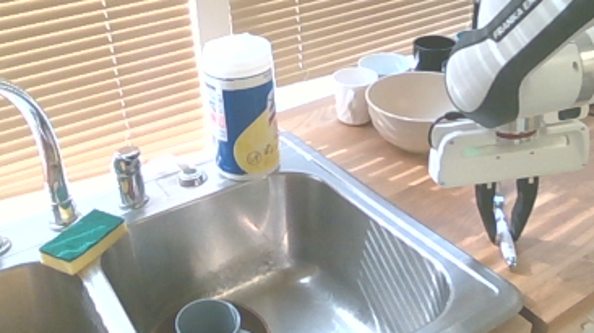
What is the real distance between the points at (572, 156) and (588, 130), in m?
0.040
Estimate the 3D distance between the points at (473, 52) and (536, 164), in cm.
25.5
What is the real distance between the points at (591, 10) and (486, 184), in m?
0.358
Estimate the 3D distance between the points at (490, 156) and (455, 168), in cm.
4.6
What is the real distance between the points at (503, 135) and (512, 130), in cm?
2.1
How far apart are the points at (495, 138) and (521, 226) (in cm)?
14.7
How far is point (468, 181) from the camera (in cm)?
79.7
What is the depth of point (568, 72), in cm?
62.7
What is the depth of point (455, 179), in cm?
79.4
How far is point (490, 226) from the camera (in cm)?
83.1
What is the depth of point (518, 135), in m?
0.769
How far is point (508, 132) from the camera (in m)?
0.755
